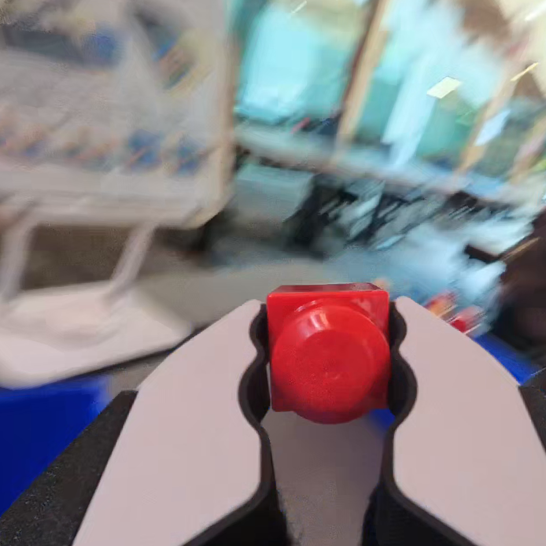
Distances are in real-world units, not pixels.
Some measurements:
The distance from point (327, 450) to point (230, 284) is 43.3 centimeters.
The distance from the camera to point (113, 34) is 50.0 centimeters.
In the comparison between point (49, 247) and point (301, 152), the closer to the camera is point (49, 247).
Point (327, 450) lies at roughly 49.1 centimeters from the camera.
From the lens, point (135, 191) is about 54.1 centimeters away.
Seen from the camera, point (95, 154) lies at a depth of 50.3 centimeters.
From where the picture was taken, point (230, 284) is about 86.8 centimeters away.
